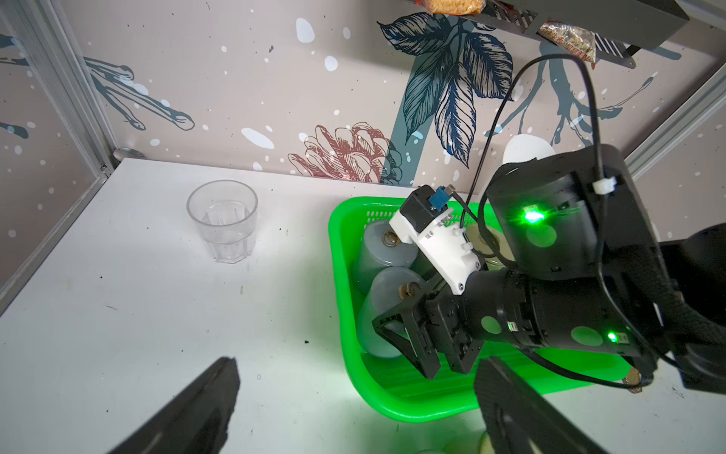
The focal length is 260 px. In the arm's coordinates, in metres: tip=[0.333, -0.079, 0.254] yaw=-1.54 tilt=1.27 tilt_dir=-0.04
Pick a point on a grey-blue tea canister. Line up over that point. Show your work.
Grey-blue tea canister: pixel (383, 298)
Where the gripper would land: (305, 451)
Offset right in the image ≈ 0.059 m
Offset up in the image ≈ 0.111 m
Image right, in the arm's axes = (cos(yaw), sin(yaw)) = (cos(-1.54), sin(-1.54)) = (0.031, -1.000)
Image up, in the arm's axes = (-sin(yaw), cos(yaw)) = (1.000, 0.031)
Move = offset right × image right + offset up × image up = 0.059 × (0.031, -1.000) + 0.111 × (1.000, 0.031) = (0.113, -0.056) m
New position = tip + move = (0.333, -0.079) + (0.113, -0.056) = (0.446, -0.135) m
Distance to move = √(0.113² + (-0.056)²) = 0.126 m
Lined up before the move (within 0.02 m)? 0.126 ≥ 0.02, so no
